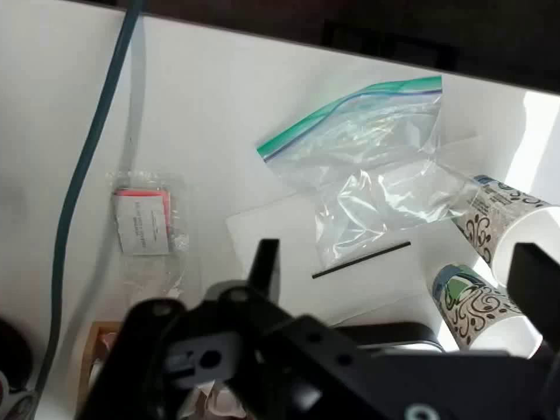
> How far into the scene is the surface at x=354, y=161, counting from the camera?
0.426m
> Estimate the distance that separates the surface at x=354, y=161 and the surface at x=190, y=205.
0.166m
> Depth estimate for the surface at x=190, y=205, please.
0.421m
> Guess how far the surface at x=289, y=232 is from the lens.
0.451m
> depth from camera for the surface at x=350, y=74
0.386m
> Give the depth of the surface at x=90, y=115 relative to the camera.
0.371m
